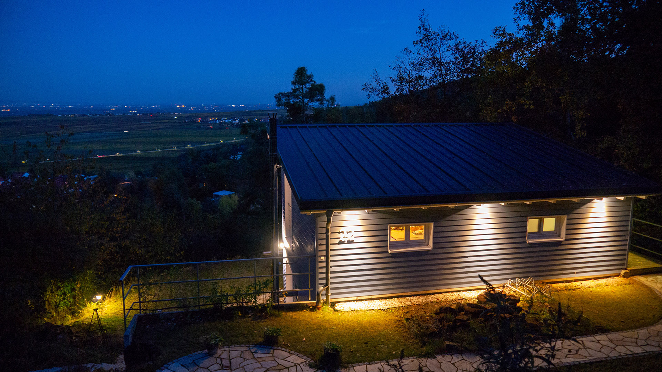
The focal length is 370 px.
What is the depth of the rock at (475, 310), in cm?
632.8
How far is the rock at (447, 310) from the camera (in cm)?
635.2
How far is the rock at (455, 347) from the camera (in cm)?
548.0
